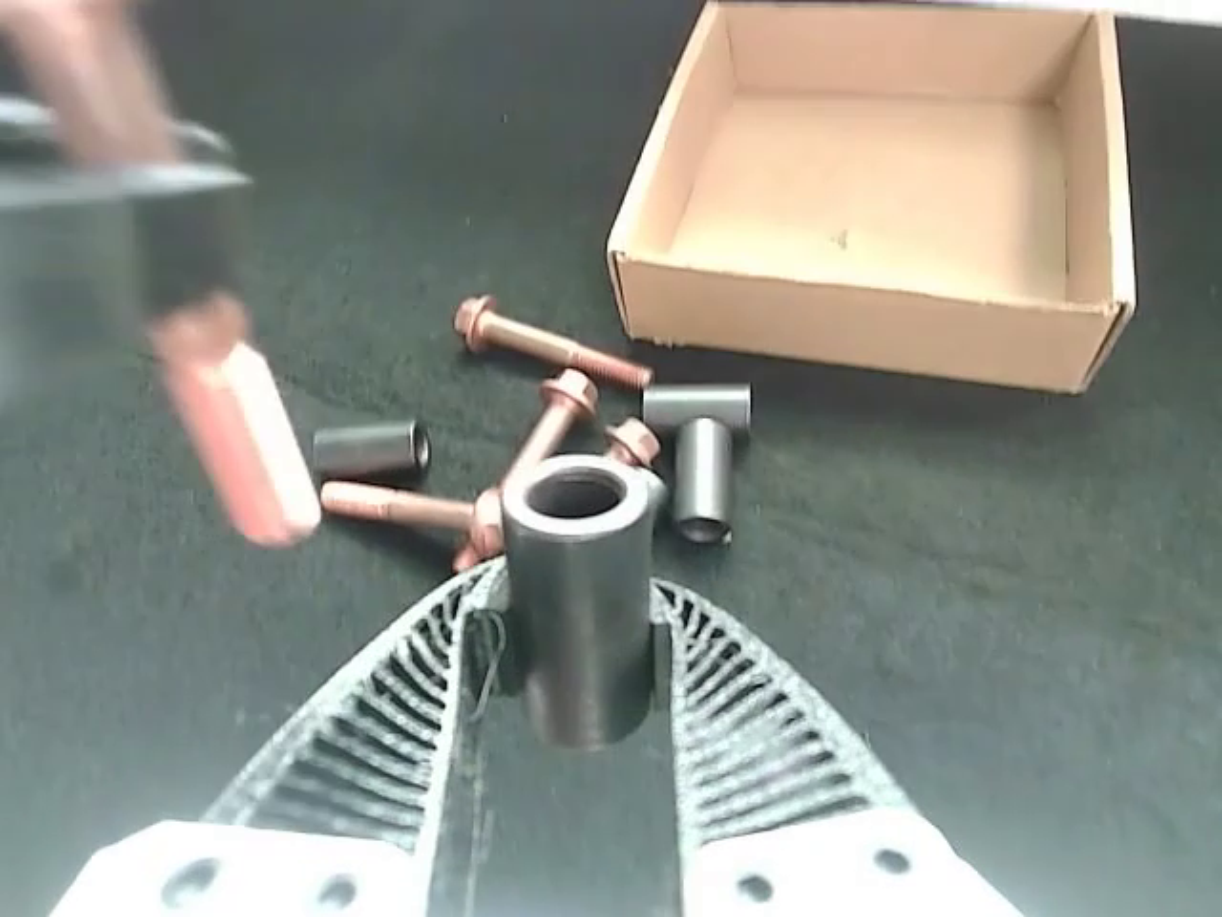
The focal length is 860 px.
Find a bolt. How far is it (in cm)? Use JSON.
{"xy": [482, 325], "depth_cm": 31.5}
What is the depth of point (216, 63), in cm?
46.9
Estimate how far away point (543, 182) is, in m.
0.377
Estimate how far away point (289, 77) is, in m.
0.451
